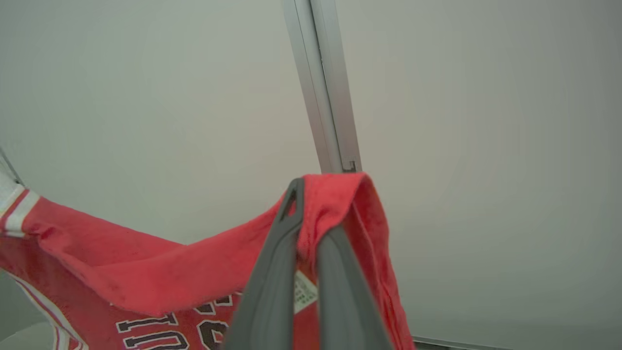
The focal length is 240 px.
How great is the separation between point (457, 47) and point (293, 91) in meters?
0.230

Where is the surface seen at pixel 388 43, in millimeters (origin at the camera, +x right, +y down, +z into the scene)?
(107, -171, 318)

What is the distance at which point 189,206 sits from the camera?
52.6 centimetres

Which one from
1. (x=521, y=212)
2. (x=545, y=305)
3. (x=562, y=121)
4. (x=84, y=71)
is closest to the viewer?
(x=562, y=121)

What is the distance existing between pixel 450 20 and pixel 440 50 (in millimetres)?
35

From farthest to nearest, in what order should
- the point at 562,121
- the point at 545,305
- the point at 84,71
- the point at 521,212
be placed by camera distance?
the point at 84,71
the point at 545,305
the point at 521,212
the point at 562,121

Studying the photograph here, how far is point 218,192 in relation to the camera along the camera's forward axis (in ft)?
1.608

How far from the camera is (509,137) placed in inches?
12.67

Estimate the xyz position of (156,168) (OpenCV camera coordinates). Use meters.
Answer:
(-0.330, -0.004, 0.508)

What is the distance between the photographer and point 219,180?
47.8 centimetres

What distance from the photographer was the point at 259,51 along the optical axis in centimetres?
36.5

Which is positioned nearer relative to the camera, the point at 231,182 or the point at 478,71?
the point at 478,71

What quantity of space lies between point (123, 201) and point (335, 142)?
54.9cm

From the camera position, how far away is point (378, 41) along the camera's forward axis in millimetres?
320

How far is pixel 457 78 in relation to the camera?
1.023ft

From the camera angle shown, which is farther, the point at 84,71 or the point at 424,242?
the point at 84,71

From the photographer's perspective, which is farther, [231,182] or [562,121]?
[231,182]

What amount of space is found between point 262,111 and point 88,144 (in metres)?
0.455

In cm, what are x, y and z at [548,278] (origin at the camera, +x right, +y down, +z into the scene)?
(40.8, 18.4, 38.5)

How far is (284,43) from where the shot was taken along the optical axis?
0.354 m

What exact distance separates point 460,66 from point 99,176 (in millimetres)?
770

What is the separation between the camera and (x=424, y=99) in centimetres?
33.1

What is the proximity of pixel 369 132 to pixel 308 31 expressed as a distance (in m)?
0.172
